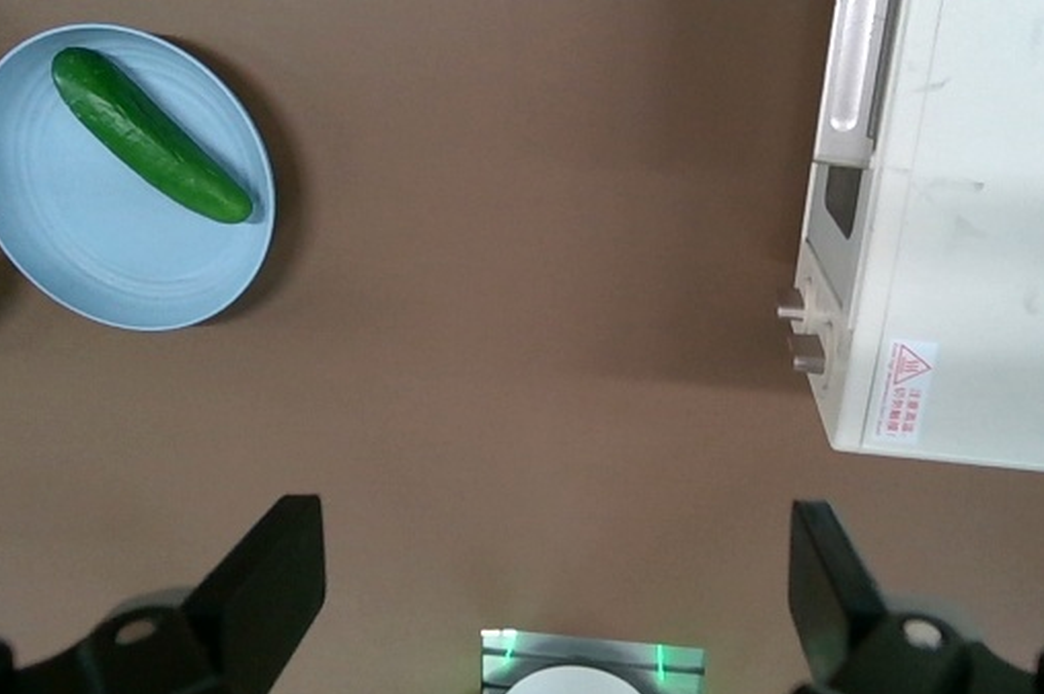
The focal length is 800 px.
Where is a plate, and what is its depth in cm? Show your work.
Location: (103, 243)
Edges: (4, 60), (237, 294)
Apparent size = √((237 - 4)² + (294 - 60)²) = 330 px
True size ≈ 22.3 cm
Depth = focal length · true size / apparent size = 800 · 22.3 / 330 = 54.1 cm
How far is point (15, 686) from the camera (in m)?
0.092
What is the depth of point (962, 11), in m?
0.327
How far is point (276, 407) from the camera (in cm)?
63.8
